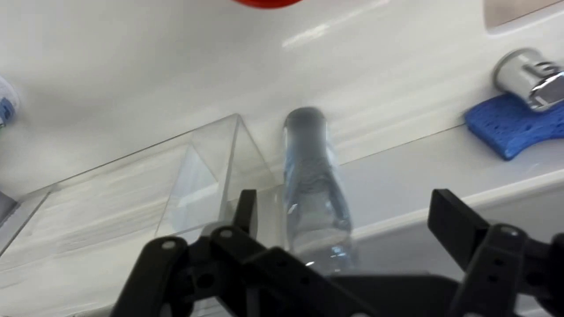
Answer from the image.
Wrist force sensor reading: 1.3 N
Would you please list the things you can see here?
Clear bottle, transparent container, blue sponge, shiny metal object, part of a red object, black gripper.
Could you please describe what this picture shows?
A black gripper is over a pale surface with a clear bottle, a transparent box-like container, a blue sponge and a shiny metal object, with part of something red at the top edge.
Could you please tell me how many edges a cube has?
Twelve edges.
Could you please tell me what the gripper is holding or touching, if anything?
The gripper doesn't appear to be holding anything, as its jaws are open.
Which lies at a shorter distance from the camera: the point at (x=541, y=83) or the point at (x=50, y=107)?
point at (x=541, y=83)
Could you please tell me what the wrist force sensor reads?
1.3 N
